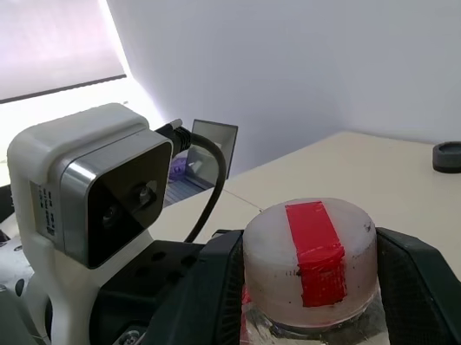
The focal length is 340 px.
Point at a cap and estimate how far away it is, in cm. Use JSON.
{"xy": [309, 259], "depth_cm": 8.5}
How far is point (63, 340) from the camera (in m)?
0.124
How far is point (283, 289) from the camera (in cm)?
8.9
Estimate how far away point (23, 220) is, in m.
0.105
